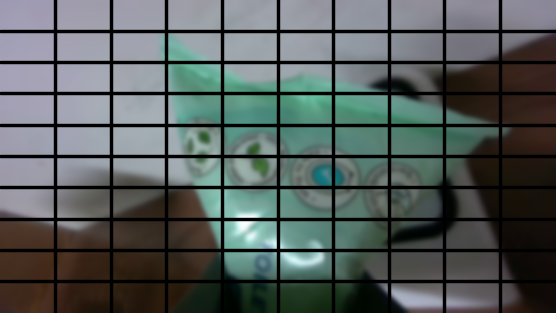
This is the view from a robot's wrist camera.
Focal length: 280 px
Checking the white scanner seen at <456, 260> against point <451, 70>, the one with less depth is the white scanner seen at <456, 260>.
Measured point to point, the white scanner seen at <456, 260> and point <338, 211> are 3.7 inches apart.
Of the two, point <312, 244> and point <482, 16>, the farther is point <482, 16>.
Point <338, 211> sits 2.7 inches from the camera.
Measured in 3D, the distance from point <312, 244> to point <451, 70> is 9.1 inches.
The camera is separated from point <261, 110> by 3.1 inches.
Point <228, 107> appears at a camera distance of 3.2 inches.
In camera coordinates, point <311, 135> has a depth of 3.0 inches.
